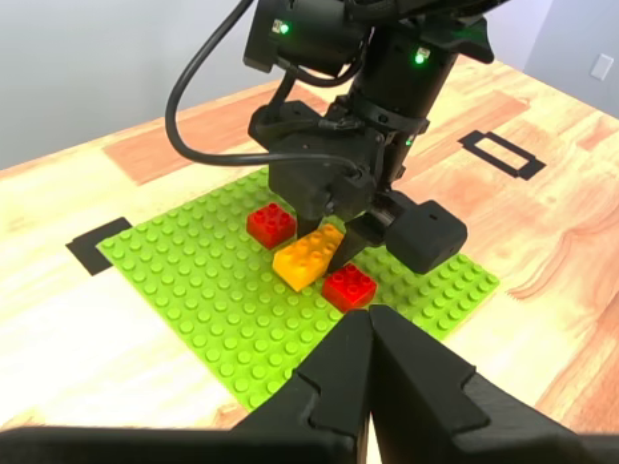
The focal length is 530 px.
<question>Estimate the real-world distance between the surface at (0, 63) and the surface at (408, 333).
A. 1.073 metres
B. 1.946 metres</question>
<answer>A</answer>
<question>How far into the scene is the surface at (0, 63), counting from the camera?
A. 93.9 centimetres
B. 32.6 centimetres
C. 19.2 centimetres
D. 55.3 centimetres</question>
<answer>A</answer>
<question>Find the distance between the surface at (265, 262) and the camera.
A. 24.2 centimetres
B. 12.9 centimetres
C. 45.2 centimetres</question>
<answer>C</answer>
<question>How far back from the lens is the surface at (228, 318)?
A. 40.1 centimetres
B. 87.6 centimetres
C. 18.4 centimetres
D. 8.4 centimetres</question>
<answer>A</answer>
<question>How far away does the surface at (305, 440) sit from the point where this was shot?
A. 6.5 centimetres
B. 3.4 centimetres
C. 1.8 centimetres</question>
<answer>B</answer>
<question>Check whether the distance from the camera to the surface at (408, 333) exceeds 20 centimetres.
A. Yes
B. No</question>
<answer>B</answer>
